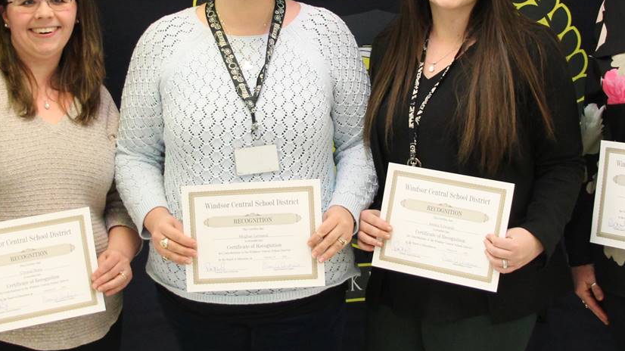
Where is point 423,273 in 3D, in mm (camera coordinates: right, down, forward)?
(238, 210, 2077)

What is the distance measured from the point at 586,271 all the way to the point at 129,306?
4.40 feet

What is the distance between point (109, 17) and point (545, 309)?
1.45 meters

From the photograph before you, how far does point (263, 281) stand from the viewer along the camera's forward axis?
206 centimetres

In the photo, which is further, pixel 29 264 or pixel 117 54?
pixel 117 54

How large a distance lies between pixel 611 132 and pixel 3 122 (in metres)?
1.37

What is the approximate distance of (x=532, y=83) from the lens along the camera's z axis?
203cm

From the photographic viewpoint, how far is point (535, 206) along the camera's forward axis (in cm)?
211

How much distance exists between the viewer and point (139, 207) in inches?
82.7

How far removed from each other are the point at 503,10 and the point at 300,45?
44cm

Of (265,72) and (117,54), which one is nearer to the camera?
(265,72)

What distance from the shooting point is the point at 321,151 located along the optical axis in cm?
211

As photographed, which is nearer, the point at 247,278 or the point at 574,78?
the point at 247,278

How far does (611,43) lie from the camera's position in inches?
85.5

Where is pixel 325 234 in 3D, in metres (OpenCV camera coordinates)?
(0.03, 0.12, 2.05)

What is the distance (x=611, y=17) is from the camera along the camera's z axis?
7.24 ft

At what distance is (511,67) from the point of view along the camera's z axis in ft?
6.63

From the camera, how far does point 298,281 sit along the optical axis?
2.06 m

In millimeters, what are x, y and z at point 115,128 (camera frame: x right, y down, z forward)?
(-463, -112, 2255)

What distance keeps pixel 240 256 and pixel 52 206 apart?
1.46 feet

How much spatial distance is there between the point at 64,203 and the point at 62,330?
29 centimetres
